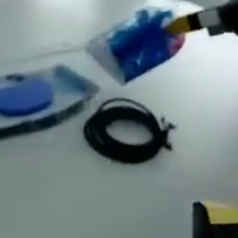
Q1. which of pixel 38,127 and pixel 6,189 does the camera see from farther away
A1. pixel 38,127

Q2. Looking at this photo, what's the depth of pixel 93,167?
A2. ~0.282 m

Q3. Compute the depth of pixel 73,34 in camera coordinates.
A3. ~0.613 m

Q4. Does the camera see pixel 37,93 from a shorter distance than pixel 37,39?
A4. yes

Q5. How far is pixel 207,188 from where the picture was taken?
A5. ~0.300 m

Q6. Not the pixel distance, the real one: how far is pixel 37,39 from pixel 37,93?
A6. ~0.255 m

